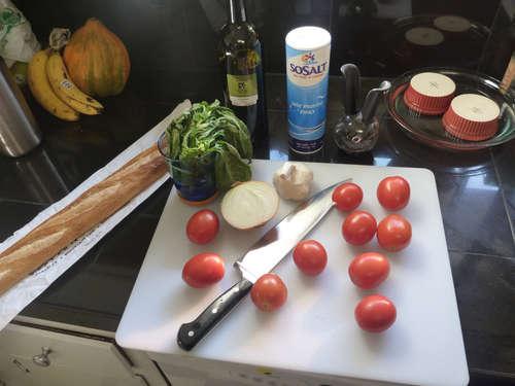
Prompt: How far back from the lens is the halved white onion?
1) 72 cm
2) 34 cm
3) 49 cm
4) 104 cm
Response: 4

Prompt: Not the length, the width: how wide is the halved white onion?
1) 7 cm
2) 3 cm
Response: 1

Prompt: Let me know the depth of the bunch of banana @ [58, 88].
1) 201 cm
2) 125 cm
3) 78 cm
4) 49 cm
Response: 2

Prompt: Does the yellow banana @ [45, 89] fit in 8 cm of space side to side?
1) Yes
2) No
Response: 1

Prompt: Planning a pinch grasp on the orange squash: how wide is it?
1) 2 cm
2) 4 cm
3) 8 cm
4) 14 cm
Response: 4

